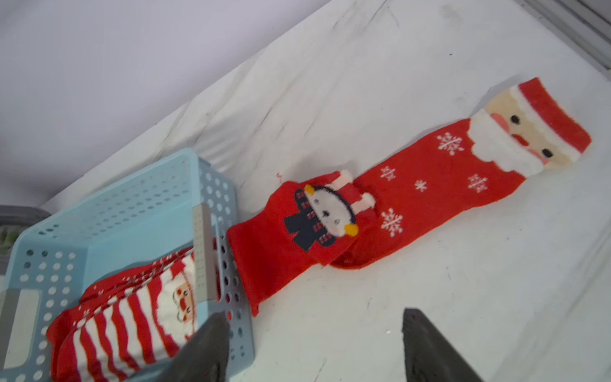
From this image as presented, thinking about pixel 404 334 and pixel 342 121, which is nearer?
pixel 404 334

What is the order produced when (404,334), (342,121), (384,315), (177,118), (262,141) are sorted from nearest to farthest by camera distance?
1. (404,334)
2. (384,315)
3. (342,121)
4. (262,141)
5. (177,118)

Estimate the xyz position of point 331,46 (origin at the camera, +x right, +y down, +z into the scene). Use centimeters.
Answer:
(3.6, -18.6, 37.1)

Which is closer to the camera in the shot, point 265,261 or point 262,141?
point 265,261

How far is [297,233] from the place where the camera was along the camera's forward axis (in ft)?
0.900

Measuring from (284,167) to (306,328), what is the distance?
168mm

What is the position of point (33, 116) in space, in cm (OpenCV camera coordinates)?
(-41.0, -10.6, 42.4)

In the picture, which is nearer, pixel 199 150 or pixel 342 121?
pixel 342 121

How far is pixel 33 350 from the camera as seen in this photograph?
13.92 inches

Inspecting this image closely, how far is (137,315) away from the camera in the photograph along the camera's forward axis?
313mm

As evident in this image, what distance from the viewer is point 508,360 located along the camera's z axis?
217 mm

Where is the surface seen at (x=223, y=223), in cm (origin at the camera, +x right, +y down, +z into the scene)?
(-8.8, 3.2, 30.8)

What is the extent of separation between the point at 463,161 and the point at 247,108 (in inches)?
11.30

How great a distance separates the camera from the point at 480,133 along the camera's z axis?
26.4cm

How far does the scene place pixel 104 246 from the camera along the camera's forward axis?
0.427 metres

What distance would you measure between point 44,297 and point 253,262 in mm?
305

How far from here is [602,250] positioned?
0.211m

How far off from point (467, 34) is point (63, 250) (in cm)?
59.4

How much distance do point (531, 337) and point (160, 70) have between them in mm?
522

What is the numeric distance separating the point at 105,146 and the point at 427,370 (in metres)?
0.591

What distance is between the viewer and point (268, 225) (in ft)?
0.992

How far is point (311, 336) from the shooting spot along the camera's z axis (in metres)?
0.279

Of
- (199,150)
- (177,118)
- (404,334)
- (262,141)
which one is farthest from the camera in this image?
(177,118)
